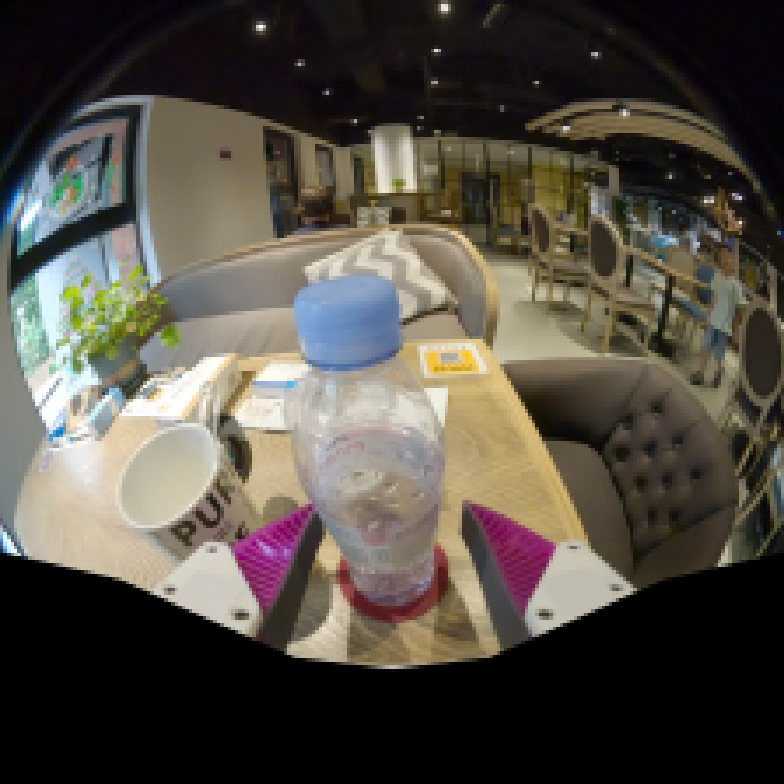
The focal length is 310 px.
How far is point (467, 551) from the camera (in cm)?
22.6
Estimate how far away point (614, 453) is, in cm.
56.5
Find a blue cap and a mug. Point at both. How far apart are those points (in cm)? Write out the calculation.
Blue cap: pixel (351, 323), depth ≈ 8.2 cm
Mug: pixel (180, 488), depth ≈ 18.4 cm
Gap across the image ≈ 18.0 cm
Depth gap = 18.4 − 8.2 = 10.2 cm
Total distance = √(gap across the image² + depth gap²) = √(18.0² + 10.2²) = 20.7 cm
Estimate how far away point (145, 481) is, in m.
0.157
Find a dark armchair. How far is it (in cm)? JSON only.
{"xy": [638, 414], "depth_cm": 51.0}
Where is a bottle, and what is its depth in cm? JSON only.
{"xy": [365, 435], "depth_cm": 9.7}
